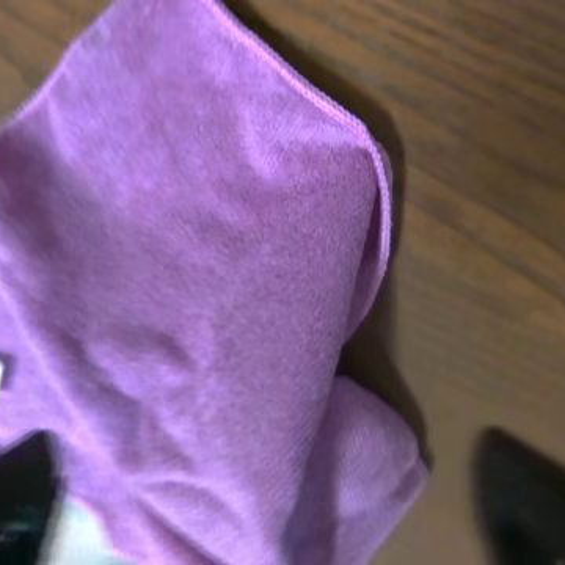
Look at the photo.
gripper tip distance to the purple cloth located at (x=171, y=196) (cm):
16
